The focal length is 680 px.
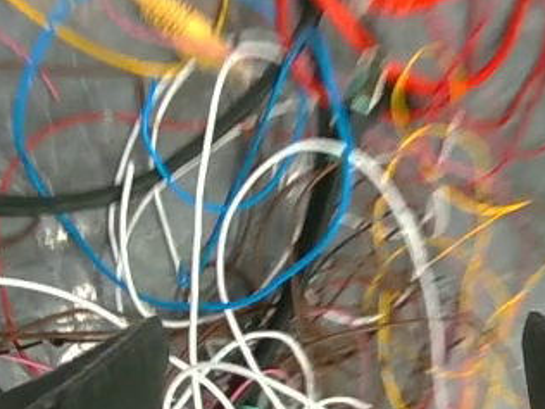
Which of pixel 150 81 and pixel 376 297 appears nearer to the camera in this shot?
pixel 150 81

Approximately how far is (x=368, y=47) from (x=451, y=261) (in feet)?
0.404

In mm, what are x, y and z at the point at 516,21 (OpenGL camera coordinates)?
(129, 97, -351)

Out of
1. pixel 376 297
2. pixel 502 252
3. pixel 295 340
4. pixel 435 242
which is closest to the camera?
pixel 295 340

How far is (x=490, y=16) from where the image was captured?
13.63 inches

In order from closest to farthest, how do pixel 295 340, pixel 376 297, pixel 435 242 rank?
pixel 295 340, pixel 376 297, pixel 435 242

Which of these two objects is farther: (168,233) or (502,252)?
(502,252)

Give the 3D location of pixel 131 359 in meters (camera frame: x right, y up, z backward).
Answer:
(-0.026, -0.029, -0.129)

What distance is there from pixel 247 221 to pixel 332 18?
84mm

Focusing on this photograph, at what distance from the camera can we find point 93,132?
0.236 metres

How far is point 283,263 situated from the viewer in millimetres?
266

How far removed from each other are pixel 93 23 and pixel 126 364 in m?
0.145

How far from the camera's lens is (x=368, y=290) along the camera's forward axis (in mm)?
297

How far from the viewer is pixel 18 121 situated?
223mm

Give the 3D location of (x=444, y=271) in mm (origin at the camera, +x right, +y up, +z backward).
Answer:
(86, -34, -329)

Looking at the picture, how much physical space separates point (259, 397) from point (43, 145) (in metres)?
0.115

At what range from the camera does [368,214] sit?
29.5 centimetres

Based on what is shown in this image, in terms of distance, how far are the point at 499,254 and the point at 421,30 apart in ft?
0.415

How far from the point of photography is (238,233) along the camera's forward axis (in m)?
0.259

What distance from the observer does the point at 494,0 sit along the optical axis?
1.138ft

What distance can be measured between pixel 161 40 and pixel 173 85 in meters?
0.016

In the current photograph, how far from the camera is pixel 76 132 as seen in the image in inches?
9.17

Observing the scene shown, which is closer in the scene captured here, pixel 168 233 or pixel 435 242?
pixel 168 233
